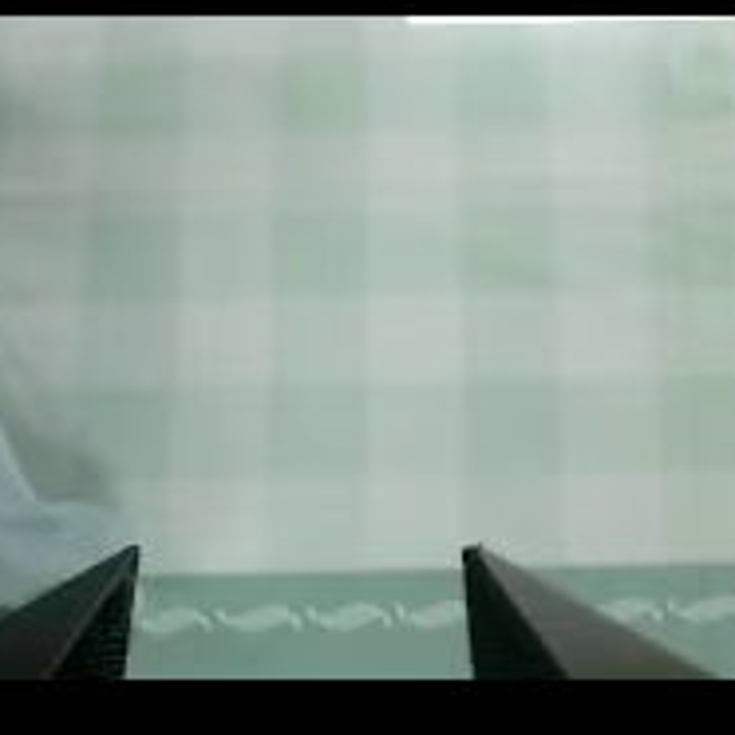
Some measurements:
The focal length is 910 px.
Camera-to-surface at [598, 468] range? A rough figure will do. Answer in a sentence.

I'd say 37 cm.

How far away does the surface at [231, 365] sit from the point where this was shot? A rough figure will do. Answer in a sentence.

That's 37 cm.

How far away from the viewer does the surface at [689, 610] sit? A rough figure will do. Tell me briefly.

Around 36 cm.

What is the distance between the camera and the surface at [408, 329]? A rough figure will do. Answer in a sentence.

The depth is 38 cm.

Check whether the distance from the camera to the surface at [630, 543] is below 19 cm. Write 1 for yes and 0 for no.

0

